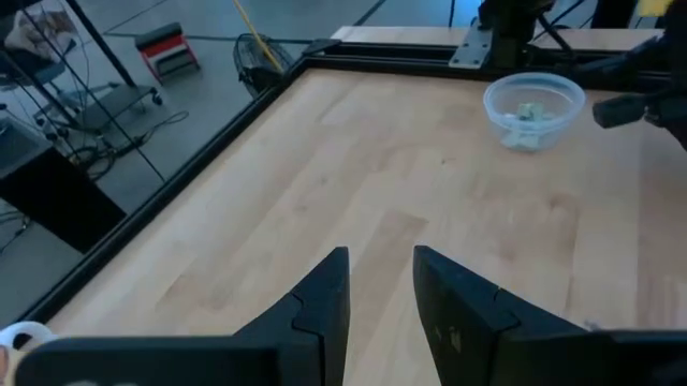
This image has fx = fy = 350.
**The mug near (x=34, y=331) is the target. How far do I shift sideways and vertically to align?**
I'd say 0.291 m to the left and 0.165 m down.

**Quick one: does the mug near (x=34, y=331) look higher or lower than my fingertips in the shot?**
The mug near (x=34, y=331) is lower in the shot.

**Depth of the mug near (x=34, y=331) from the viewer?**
Approximately 0.310 m.

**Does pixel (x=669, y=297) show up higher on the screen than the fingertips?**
No.

